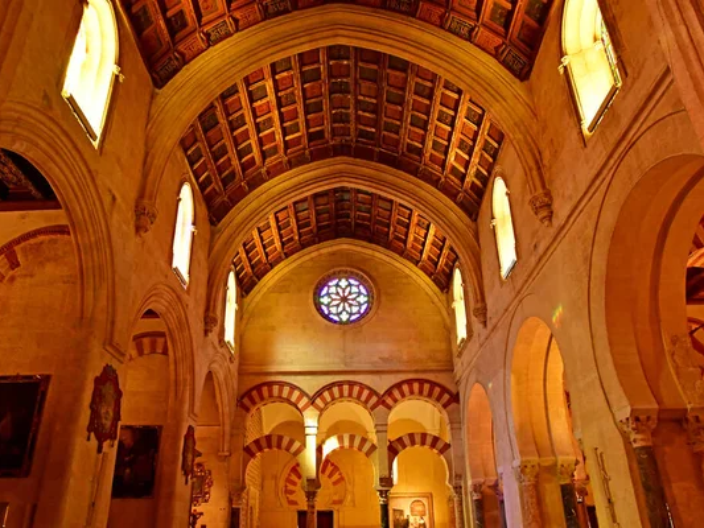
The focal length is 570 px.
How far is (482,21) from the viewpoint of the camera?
348 inches

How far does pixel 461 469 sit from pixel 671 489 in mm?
8823

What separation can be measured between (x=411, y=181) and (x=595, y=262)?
6721mm

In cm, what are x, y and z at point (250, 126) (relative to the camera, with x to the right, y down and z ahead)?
(-202, -273, 1134)

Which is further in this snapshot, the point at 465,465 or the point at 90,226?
the point at 465,465

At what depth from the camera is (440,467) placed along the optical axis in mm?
19649

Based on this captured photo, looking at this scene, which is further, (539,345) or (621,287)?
(539,345)

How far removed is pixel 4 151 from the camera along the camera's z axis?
6.38 m

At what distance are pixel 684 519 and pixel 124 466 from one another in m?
8.08

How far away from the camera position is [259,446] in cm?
1500

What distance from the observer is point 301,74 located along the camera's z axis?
10.9m

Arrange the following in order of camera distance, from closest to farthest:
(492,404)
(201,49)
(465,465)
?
(201,49) → (492,404) → (465,465)

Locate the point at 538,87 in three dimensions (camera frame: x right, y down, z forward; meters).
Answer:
(2.82, -2.67, 8.77)

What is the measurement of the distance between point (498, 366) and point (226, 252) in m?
6.08

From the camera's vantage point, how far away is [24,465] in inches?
251

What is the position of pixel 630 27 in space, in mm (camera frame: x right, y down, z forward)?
(2832, -2411, 5908)

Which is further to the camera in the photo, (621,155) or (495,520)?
(495,520)

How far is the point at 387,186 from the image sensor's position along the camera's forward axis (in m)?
13.3

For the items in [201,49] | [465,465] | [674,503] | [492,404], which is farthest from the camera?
[465,465]

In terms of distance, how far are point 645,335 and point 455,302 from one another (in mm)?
8667

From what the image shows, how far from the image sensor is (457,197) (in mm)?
12703

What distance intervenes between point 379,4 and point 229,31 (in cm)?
253

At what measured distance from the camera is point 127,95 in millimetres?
7972
